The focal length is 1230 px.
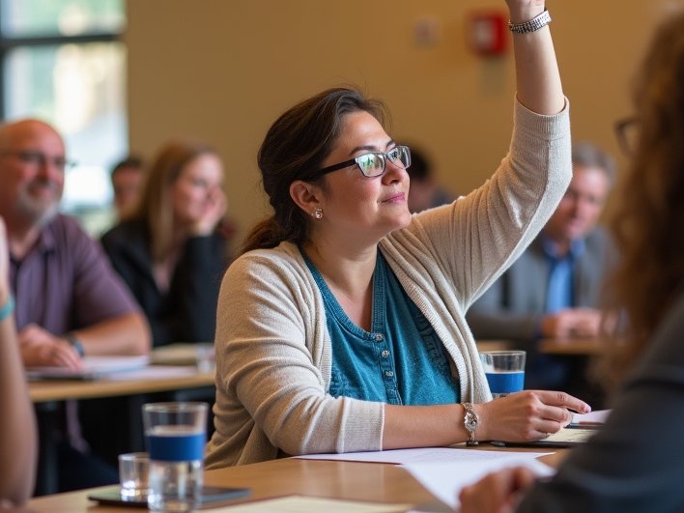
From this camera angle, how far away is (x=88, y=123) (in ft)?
25.7

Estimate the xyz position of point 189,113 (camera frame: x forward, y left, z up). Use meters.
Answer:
(7.11, 0.88, 0.83)

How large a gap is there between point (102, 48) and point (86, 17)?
0.24 m

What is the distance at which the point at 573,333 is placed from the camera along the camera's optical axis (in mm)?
4719

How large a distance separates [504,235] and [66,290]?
2.00 metres

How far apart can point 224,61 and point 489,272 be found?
16.0 ft

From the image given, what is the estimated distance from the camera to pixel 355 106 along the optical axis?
95.5 inches

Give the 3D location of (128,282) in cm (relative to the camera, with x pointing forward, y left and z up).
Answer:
(474, 82, -10)

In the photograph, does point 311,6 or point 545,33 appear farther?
point 311,6

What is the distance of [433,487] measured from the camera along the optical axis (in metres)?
1.44

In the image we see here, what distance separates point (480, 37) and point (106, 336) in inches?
122

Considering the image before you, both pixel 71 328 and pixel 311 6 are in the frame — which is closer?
pixel 71 328

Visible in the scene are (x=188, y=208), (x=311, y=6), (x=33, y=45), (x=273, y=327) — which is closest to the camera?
(x=273, y=327)

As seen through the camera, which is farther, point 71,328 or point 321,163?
point 71,328

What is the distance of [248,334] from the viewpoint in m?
2.10

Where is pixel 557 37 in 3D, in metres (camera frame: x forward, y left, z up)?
(6.10, -1.08, 1.09)

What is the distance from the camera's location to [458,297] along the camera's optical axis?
2.39 m

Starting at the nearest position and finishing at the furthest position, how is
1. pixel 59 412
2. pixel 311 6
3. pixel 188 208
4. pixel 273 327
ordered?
pixel 273 327 → pixel 59 412 → pixel 188 208 → pixel 311 6

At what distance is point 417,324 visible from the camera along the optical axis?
2.30 meters

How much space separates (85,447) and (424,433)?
208 centimetres

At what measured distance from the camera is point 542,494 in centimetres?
111

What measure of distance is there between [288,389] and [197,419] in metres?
0.46

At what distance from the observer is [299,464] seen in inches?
75.7
